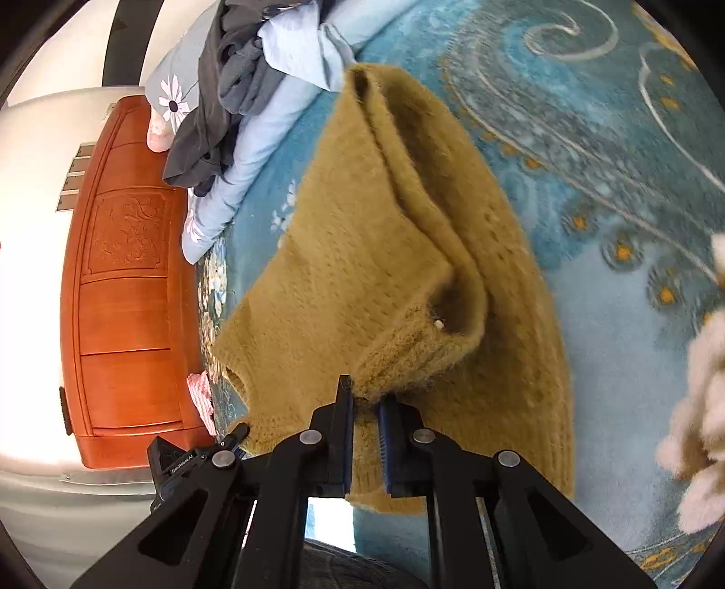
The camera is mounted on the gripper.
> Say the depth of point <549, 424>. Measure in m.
0.098 m
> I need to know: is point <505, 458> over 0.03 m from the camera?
Yes
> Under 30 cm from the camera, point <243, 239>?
No
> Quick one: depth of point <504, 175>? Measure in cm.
12.1 cm
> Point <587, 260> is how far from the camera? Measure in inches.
3.7 in
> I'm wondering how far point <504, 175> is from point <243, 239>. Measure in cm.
45.0 cm
